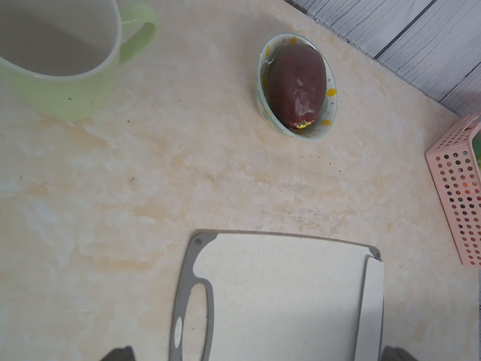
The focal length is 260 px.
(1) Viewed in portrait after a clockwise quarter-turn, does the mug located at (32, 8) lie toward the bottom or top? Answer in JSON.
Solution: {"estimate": "top"}
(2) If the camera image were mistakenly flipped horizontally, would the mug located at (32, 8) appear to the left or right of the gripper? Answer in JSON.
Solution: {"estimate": "right"}
